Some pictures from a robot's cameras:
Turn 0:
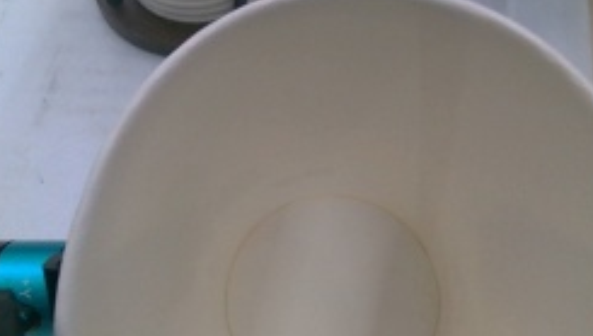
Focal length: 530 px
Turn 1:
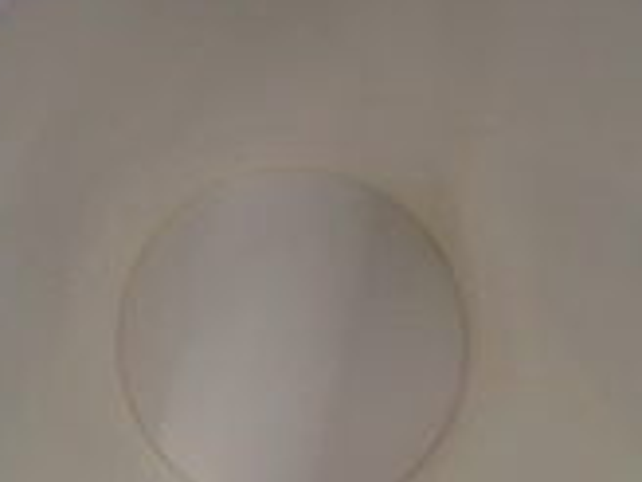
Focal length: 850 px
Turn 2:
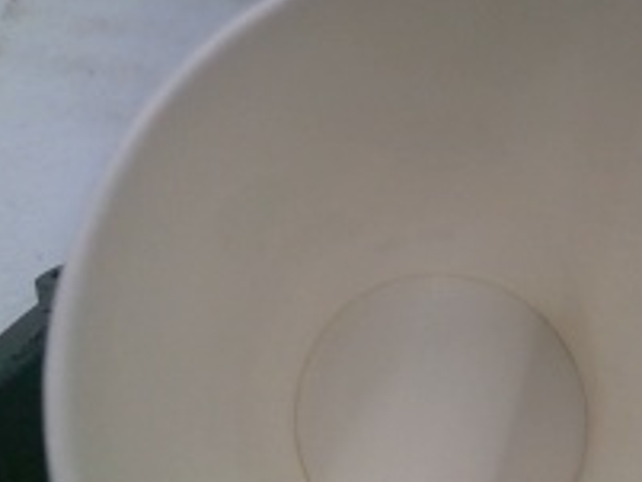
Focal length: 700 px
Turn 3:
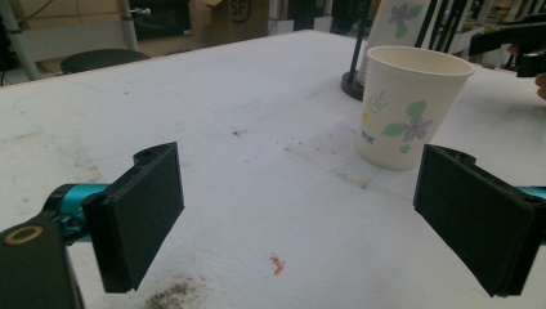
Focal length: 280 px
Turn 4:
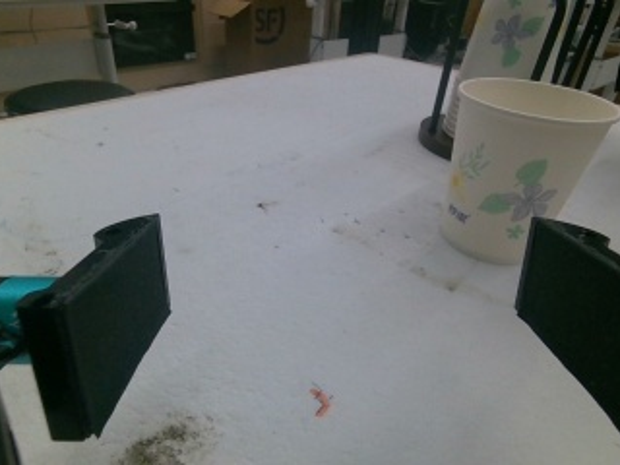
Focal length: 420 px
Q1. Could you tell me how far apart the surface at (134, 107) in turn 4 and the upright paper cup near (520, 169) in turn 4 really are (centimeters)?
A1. About 34.8 cm

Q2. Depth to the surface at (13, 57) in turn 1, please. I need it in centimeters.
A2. About 7.1 cm

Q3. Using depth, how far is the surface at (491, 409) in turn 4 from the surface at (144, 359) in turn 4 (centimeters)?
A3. About 12.8 cm

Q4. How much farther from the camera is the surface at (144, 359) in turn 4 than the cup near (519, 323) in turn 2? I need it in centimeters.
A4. 2.5 cm

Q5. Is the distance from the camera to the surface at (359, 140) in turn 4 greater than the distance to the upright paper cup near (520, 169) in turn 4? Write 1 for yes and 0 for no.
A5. 1

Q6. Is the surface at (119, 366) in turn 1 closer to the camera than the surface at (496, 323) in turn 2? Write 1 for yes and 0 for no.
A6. 1

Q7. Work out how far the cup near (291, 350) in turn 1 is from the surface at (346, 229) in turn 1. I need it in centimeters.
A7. About 1.8 cm

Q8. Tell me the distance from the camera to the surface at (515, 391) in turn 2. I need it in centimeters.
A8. About 12.9 cm

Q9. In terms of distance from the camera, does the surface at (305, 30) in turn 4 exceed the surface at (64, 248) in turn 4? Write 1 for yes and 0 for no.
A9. 1

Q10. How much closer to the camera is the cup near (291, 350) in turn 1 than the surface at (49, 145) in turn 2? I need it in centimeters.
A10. 3.7 cm

